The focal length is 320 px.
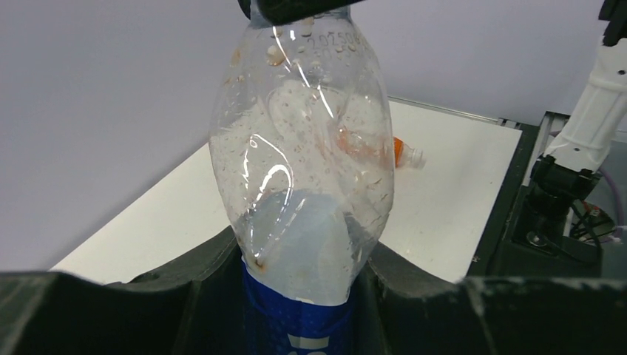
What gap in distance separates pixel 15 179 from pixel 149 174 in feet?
0.821

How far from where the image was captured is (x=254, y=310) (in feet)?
0.305

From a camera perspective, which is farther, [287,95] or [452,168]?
[452,168]

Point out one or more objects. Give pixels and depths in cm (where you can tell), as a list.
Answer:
- orange bottle [399, 150]: 68.9 cm
- clear bottle [303, 185]

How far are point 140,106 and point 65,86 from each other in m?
0.145

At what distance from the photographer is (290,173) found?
0.080 m

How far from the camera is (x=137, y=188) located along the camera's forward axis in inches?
29.99

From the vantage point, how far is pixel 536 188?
542 mm

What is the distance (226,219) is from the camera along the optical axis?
68.1 cm

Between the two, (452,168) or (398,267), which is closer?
(398,267)

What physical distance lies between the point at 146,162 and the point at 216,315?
77.4 centimetres

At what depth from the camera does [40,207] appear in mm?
607

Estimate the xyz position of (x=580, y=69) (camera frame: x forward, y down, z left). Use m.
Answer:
(0.659, -0.234, -0.561)

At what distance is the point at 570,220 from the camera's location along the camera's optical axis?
0.558 meters

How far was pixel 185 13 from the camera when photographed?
0.711 meters

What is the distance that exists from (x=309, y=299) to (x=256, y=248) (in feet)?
0.062

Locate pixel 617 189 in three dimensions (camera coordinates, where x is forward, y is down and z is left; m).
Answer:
(0.589, 0.015, -0.570)

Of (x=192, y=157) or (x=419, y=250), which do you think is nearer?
(x=419, y=250)
